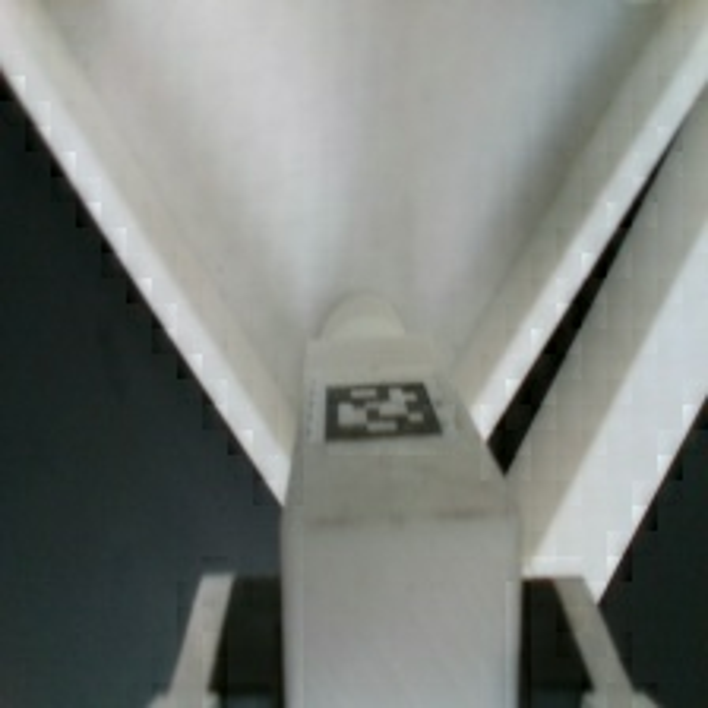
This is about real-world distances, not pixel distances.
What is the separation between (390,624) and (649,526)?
0.143 meters

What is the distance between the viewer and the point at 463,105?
5.83 inches

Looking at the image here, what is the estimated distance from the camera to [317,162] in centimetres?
14.9

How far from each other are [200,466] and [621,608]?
0.474ft

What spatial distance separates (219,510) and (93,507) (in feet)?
0.132

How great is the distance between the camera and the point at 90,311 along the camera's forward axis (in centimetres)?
15.4

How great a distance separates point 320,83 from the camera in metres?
0.146

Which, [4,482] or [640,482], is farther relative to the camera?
[4,482]

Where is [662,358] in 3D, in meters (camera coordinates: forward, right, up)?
(0.130, 0.079, -0.002)

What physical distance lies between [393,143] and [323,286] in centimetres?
3.2

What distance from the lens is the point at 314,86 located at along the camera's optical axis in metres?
0.146

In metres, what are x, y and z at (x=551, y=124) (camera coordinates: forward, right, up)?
(0.149, 0.057, 0.037)

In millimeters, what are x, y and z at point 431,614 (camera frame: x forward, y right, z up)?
(63, 9, -19)

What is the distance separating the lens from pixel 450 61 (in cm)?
14.7

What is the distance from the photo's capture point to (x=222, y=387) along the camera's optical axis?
0.131 metres

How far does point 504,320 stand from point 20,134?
144 millimetres

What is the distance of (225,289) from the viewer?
15.2cm

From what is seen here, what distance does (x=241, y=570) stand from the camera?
0.544ft

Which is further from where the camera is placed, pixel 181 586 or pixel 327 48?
pixel 181 586

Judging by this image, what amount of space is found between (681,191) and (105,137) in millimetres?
160
